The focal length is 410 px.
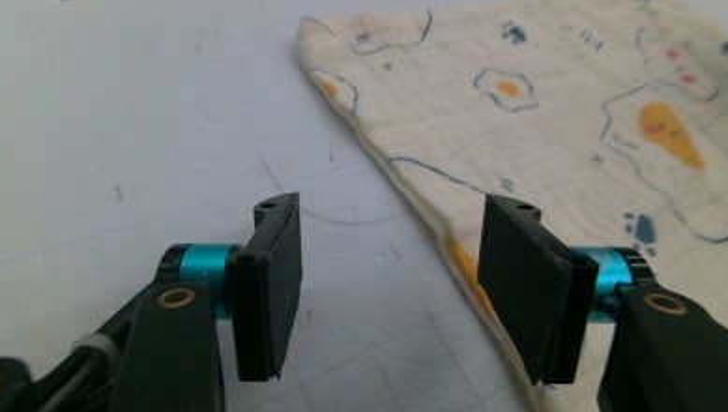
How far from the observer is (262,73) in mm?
157

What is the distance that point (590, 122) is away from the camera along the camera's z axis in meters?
0.188

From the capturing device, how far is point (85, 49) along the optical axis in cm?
14.4

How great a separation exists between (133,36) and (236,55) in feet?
0.128

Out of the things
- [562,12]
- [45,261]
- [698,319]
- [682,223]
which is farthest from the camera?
[562,12]

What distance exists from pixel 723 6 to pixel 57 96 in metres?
0.427

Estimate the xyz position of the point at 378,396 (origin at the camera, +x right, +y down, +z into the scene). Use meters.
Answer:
(0.004, 0.047, 0.101)

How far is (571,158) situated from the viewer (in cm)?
17.0

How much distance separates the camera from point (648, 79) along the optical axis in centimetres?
22.3

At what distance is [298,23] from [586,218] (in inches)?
5.67

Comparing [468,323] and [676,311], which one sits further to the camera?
[468,323]

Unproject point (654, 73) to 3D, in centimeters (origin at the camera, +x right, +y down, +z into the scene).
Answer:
(16.0, -7.3, 22.8)

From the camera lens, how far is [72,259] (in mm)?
102

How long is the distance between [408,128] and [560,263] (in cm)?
9.6

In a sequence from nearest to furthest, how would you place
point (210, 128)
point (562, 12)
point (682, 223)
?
point (210, 128)
point (682, 223)
point (562, 12)

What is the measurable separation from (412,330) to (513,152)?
0.089 meters

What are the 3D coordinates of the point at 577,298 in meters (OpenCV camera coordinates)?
(0.037, 0.016, 0.071)

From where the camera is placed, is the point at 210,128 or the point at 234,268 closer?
the point at 234,268

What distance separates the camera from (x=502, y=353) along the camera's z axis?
0.115m

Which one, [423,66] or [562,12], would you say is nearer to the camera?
[423,66]

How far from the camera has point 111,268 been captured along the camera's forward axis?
4.05 inches

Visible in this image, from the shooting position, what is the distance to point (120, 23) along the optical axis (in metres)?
0.156

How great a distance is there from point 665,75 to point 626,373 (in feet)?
0.752
